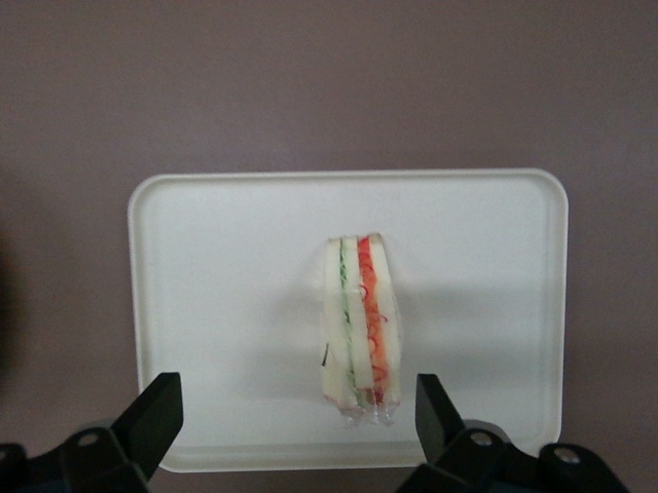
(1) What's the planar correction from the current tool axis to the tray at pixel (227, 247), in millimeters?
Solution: The horizontal and vertical correction to target the tray at pixel (227, 247) is 77 millimetres to the left and 25 millimetres up.
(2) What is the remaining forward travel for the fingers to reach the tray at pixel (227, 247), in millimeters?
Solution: The remaining forward travel before the fingers are even with the tray at pixel (227, 247) is 192 millimetres.
